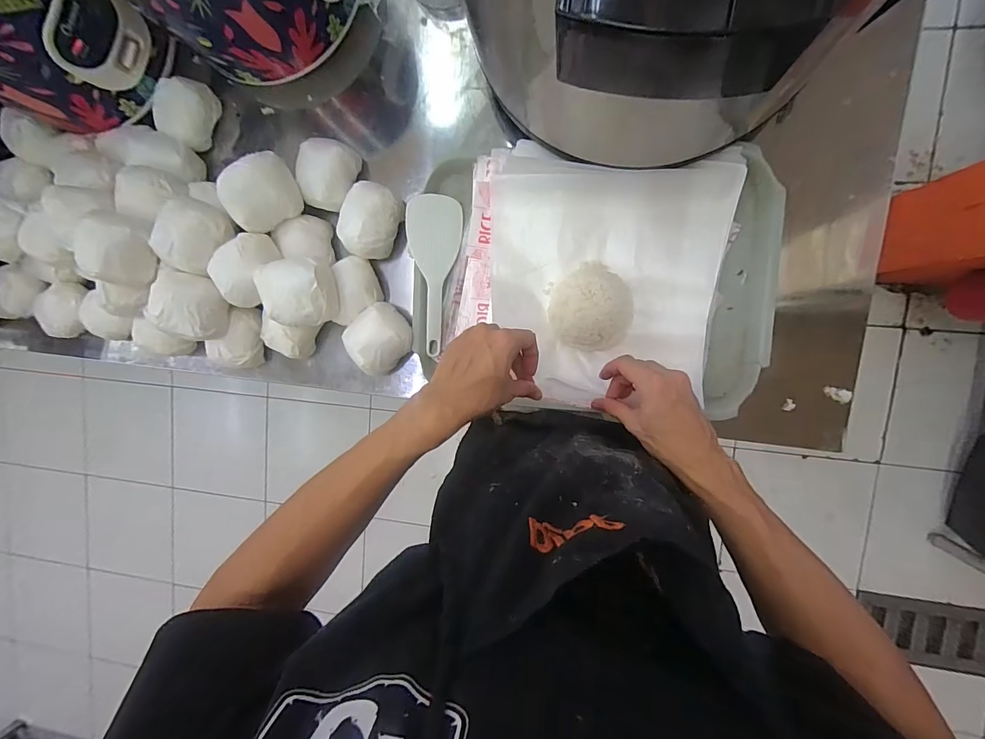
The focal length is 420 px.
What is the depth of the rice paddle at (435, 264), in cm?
51.3
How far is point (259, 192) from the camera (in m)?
0.455
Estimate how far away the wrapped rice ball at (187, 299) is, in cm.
50.7
